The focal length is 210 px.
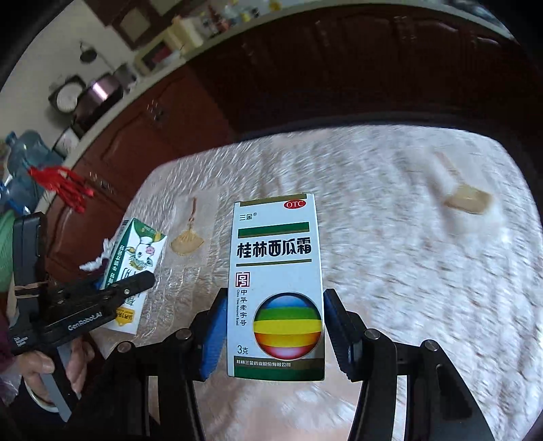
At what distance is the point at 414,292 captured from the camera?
14.8 centimetres

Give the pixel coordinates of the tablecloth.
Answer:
(407, 271)

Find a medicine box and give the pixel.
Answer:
[277, 271]

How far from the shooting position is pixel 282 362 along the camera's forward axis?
0.298ft

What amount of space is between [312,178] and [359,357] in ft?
0.749

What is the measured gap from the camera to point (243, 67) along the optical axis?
870 millimetres

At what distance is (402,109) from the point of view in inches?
34.31

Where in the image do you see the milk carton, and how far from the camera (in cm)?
(136, 261), 16.6 cm

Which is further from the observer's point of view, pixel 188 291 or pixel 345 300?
pixel 188 291

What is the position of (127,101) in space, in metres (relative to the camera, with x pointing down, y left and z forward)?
(-0.607, 0.632, 0.589)

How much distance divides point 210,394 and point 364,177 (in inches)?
11.76

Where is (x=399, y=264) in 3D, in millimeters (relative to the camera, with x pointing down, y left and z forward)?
(22, -115, 166)

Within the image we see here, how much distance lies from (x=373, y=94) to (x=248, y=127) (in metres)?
0.840

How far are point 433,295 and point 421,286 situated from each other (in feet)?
0.049

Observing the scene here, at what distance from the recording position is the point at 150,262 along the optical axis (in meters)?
0.176

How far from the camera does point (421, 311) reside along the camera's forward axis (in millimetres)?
137

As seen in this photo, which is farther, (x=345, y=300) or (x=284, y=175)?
(x=284, y=175)

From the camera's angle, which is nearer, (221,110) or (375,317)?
(375,317)

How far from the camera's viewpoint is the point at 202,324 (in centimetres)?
8.3

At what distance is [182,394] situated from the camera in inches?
1.75
